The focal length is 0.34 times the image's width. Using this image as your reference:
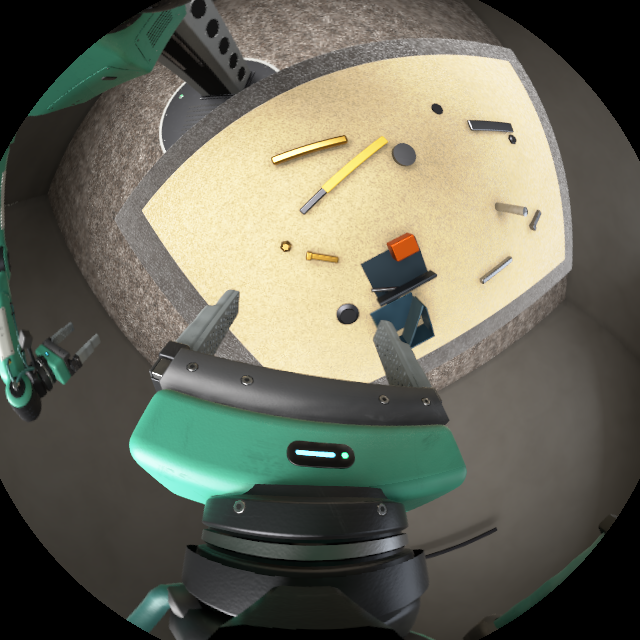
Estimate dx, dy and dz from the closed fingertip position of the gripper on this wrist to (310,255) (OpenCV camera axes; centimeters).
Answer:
(-0.9, -10.9, 19.6)

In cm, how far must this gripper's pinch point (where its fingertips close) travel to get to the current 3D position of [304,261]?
24.1

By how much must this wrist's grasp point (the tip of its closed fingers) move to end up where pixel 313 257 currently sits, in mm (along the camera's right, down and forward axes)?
(-4, -107, 202)

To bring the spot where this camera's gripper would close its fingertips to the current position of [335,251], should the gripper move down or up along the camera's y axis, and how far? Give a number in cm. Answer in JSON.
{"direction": "up", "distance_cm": 12.1}

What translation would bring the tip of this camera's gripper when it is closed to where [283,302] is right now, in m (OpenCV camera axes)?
(-0.064, -0.032, 0.256)

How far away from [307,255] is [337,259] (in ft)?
0.176

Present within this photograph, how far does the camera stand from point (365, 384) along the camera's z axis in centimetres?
8.1

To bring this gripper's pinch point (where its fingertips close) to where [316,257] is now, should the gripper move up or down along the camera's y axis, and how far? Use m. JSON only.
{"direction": "up", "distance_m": 0.107}

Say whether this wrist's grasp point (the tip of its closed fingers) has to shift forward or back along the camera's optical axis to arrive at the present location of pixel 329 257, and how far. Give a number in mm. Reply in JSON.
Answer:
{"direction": "forward", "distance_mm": 203}

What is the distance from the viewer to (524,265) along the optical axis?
0.384 m

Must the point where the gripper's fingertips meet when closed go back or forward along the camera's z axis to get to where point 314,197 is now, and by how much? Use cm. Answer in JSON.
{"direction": "forward", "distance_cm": 15.3}

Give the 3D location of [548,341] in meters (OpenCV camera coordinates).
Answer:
(2.144, 0.202, 1.189)

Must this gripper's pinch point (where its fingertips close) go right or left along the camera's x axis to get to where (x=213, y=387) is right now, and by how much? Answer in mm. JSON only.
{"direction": "left", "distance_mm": 27}

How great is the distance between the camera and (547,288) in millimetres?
428

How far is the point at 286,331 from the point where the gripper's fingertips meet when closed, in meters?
0.298

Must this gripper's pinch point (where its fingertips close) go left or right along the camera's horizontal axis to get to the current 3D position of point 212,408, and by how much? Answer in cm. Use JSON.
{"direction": "left", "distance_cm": 2.4}

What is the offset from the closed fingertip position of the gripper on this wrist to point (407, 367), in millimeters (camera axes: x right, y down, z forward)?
(60, 31, -46)

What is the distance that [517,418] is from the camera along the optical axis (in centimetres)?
101.7
